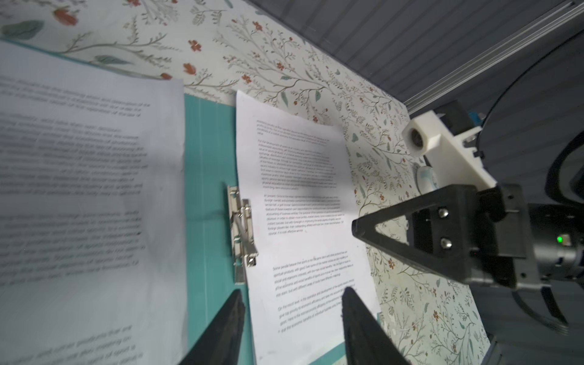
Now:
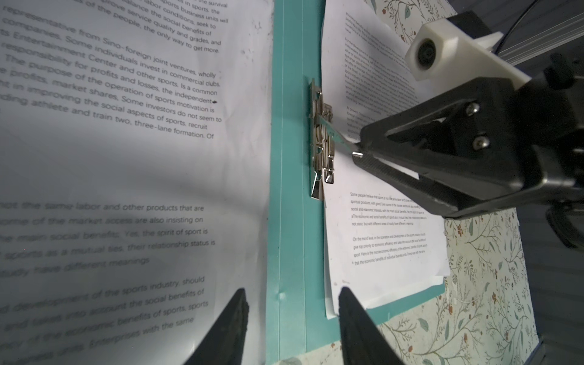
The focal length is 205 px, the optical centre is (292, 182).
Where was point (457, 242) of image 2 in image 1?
[390, 275]
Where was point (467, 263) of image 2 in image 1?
[403, 292]
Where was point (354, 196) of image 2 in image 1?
[277, 269]
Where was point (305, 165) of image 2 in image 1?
[228, 257]
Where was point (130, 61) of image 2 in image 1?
[62, 225]
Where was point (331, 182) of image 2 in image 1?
[254, 264]
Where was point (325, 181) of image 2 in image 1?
[247, 265]
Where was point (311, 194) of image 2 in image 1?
[235, 281]
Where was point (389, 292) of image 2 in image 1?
[321, 345]
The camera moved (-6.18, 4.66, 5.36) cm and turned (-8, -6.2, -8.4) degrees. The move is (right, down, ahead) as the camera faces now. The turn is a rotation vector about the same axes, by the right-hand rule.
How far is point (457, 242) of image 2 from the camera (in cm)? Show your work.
Match in image 1: (390, 275)
Lens distortion: small, but non-square pixels can throw off triangulation
Depth ~ 32.0 cm
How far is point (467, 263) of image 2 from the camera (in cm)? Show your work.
Match in image 1: (403, 292)
Lens distortion: small, but non-square pixels can throw off triangulation
Depth ~ 33.1 cm
